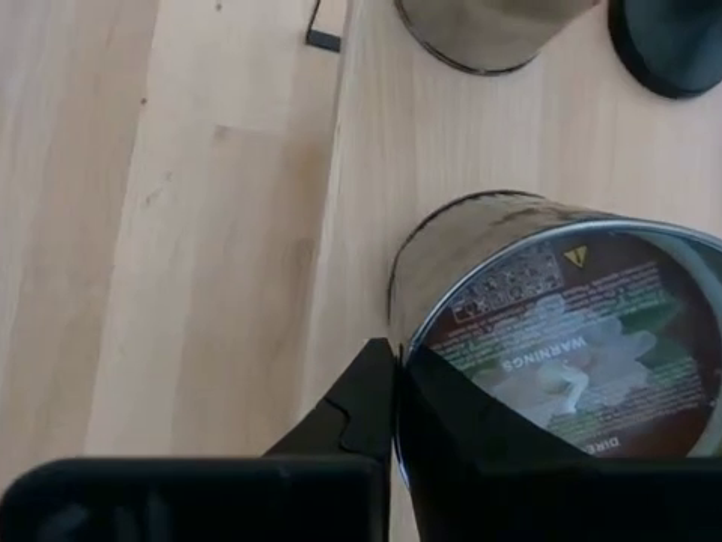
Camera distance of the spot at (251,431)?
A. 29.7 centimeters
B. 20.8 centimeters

A

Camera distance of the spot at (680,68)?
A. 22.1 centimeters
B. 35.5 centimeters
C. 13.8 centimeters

A

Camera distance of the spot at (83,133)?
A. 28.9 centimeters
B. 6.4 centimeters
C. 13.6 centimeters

A

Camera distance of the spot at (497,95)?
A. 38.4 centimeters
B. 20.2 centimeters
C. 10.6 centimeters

B

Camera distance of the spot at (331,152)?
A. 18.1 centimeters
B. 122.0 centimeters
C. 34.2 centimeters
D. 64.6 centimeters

A

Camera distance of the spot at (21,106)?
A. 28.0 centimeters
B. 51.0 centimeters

A

